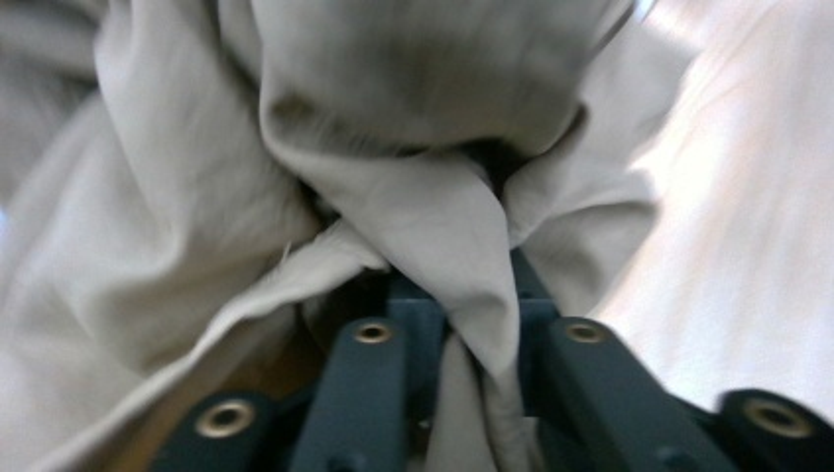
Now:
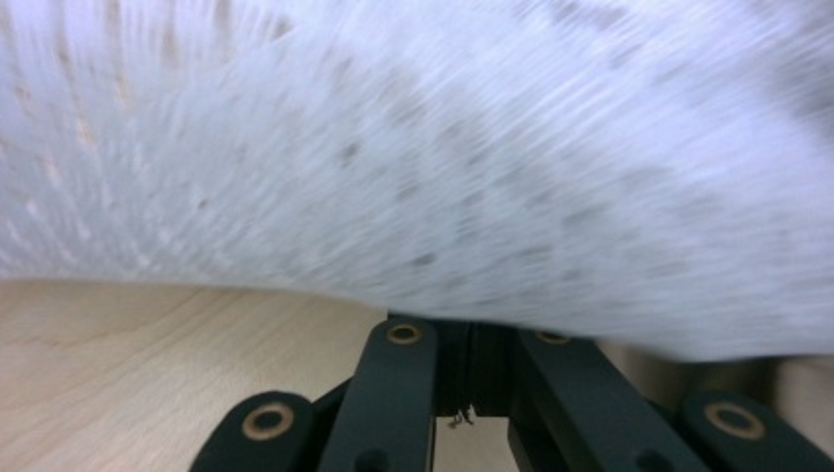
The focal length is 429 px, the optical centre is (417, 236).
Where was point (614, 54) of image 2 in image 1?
out of view
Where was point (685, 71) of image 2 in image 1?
out of view
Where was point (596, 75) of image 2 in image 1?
out of view
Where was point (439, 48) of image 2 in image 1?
out of view
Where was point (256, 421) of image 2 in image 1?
on the gripper
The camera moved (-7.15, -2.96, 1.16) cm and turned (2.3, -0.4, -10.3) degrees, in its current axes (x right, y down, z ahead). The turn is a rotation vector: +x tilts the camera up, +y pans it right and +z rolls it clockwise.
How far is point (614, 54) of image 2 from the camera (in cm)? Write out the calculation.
Same point in image 1: out of view, so can't triangulate
Estimated depth ≈ 6.3 cm
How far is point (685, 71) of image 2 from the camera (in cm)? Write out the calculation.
Same point in image 1: out of view, so can't triangulate
Estimated depth ≈ 6.3 cm
